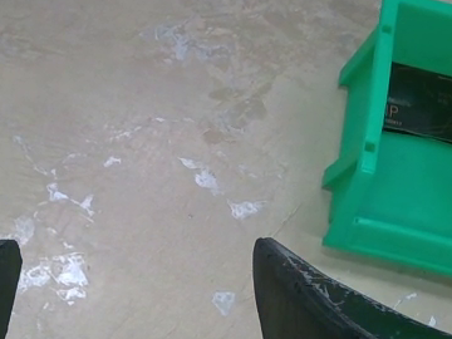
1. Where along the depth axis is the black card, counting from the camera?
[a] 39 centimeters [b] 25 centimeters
a
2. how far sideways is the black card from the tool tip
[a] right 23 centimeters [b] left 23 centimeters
a
